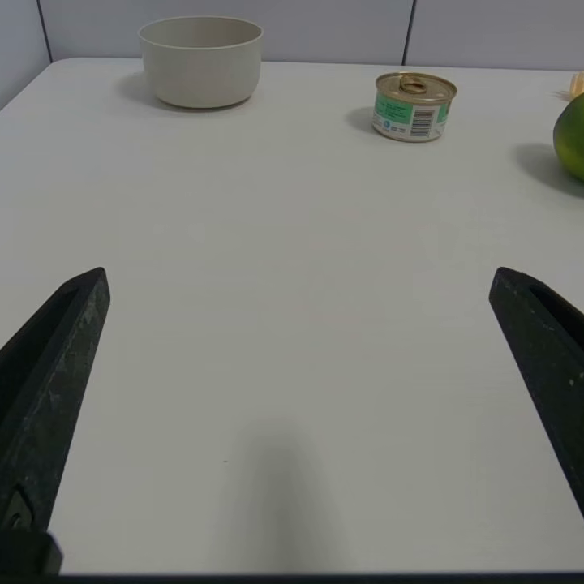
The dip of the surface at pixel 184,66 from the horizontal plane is 82°.
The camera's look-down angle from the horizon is 40°.
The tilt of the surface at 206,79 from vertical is 10°.
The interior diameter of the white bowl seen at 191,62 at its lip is 4.1 inches.
